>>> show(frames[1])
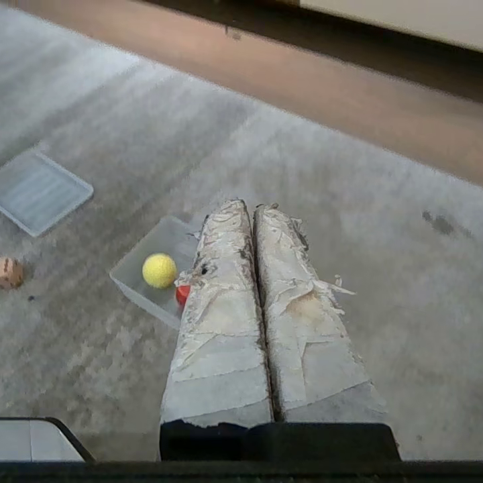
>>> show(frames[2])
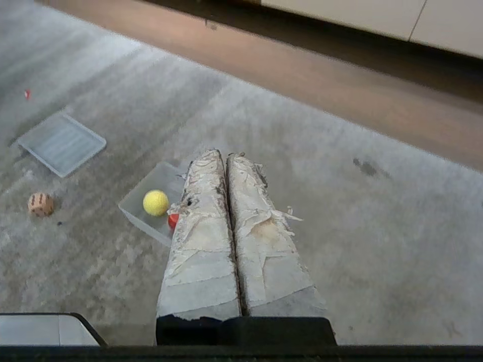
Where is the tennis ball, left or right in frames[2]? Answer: left
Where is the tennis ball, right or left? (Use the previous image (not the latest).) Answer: left
